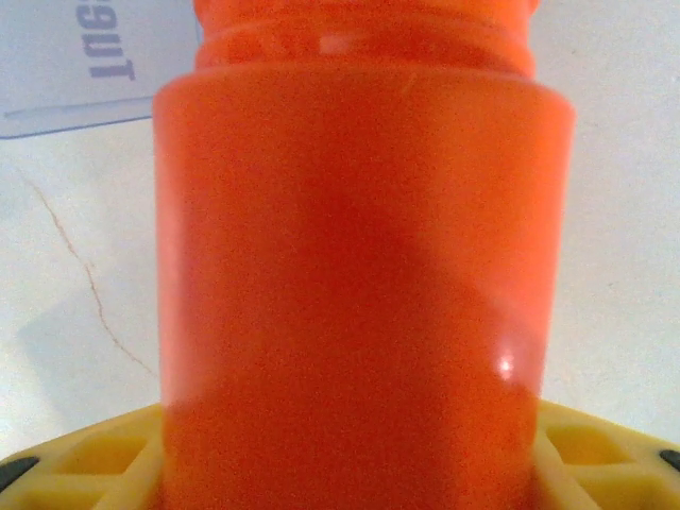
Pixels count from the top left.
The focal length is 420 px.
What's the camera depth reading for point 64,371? 21.2 centimeters
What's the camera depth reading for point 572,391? 12.2 centimeters
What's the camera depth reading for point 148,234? 14.4 centimeters
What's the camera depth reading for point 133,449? 6.8 centimeters
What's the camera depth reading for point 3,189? 15.6 centimeters
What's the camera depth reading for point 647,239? 9.5 centimeters
